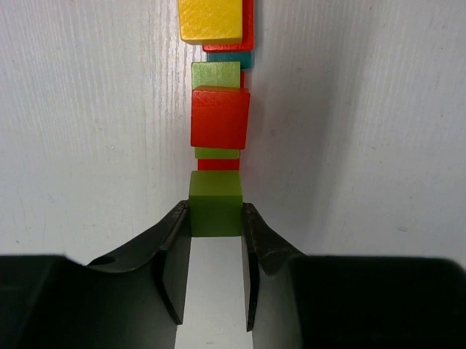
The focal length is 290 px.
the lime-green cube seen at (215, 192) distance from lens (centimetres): 13.5
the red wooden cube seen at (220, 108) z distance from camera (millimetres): 122
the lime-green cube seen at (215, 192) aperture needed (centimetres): 2.5
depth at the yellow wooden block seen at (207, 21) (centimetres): 10.9
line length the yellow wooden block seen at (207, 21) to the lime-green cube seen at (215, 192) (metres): 0.072
